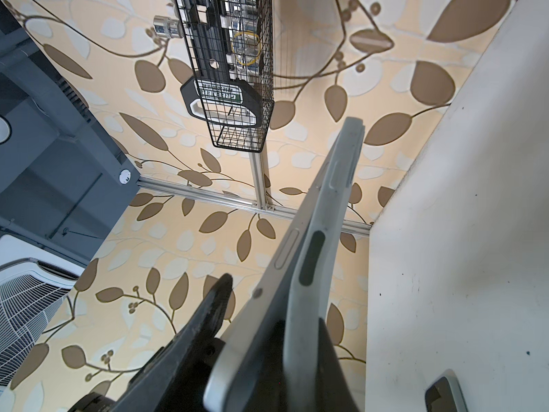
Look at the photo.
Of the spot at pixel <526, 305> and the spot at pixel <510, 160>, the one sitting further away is the spot at pixel <510, 160>.
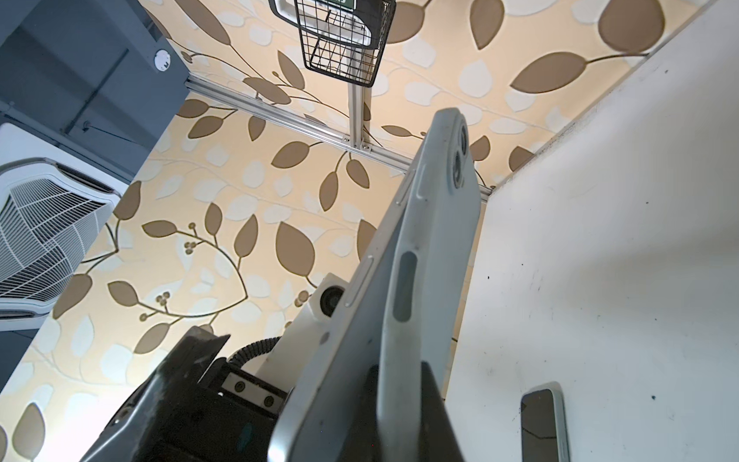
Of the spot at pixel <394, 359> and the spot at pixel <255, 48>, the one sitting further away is the spot at pixel <255, 48>.
